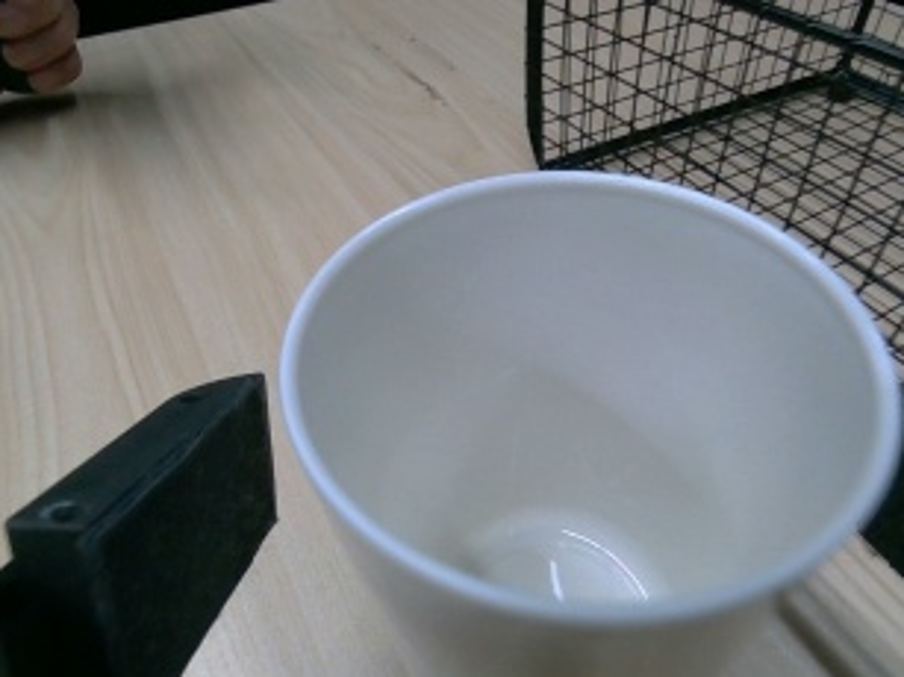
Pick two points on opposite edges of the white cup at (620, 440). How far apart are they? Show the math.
Real size ≈ 6.3 cm
Endpoints: (292, 440), (902, 440)
Apparent size = 902 − 292 = 610 px
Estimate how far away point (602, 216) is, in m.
0.106
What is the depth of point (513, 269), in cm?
11.3
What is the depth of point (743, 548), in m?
0.110
